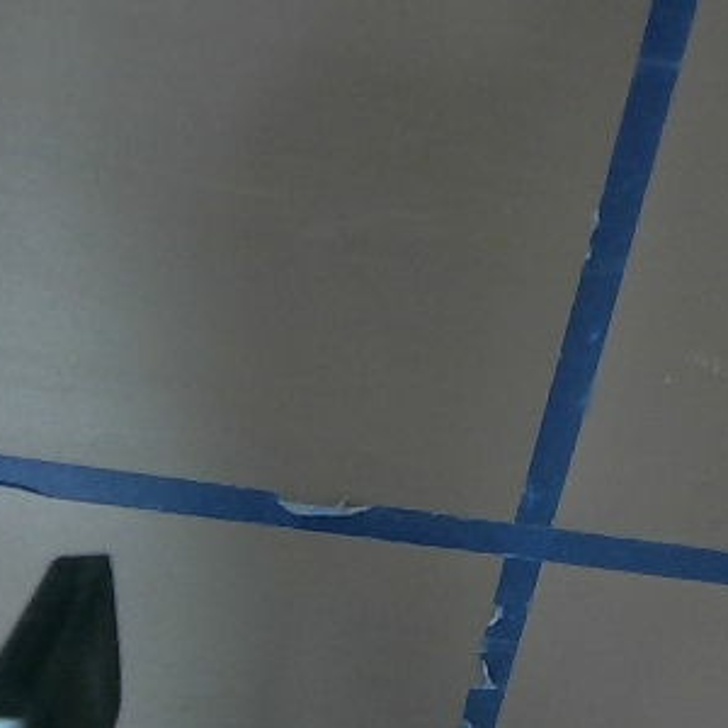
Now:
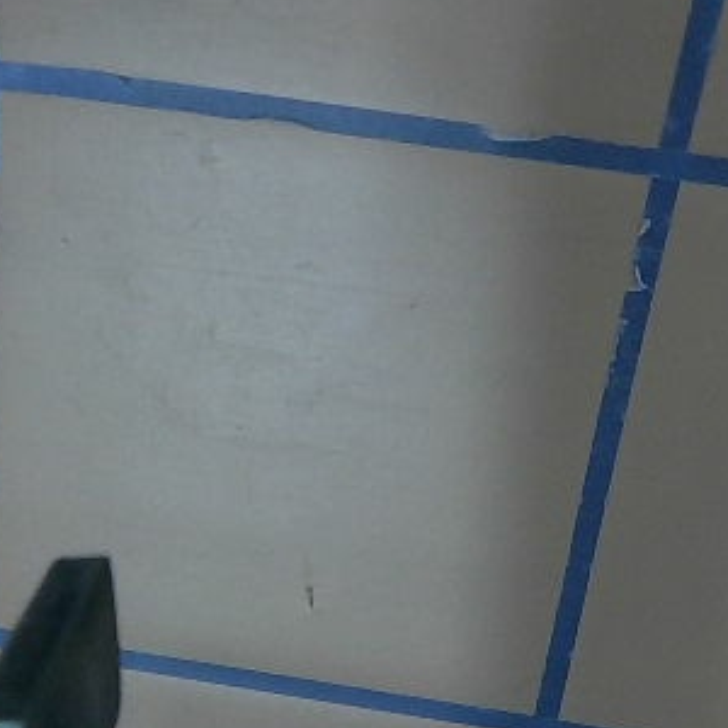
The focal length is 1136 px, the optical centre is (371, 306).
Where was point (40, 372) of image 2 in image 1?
out of view
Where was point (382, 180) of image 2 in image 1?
[136, 562]
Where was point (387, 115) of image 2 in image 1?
[142, 480]
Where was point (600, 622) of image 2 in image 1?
out of view
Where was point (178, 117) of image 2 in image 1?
out of view
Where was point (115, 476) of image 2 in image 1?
out of view
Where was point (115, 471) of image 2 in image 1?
out of view
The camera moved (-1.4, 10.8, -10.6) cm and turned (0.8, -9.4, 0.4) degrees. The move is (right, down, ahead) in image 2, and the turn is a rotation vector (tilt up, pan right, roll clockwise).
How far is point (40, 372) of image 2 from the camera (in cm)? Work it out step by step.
Match in image 1: out of view, so can't triangulate
Depth by eye ~ 42.1 cm
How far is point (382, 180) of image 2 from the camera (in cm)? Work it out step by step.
Match in image 1: (136, 562)
Lens distortion: small
Corrected for the turn = (136, 562) rotated by (-0.8, 9.4, -0.4) degrees = (327, 574)
Disparity in y = 574 - 180 = 394 px
Pixels from centre = 574 - 306 = 268 px
Depth = (focal length * move down - pixels from centre * move ahead) / disparity = (1136 * 10.8 - 268 * (-10.6)) / 394 = (12268.8 - (-2840.8)) / 394 = 15109.6 / 394 = 38.3 cm
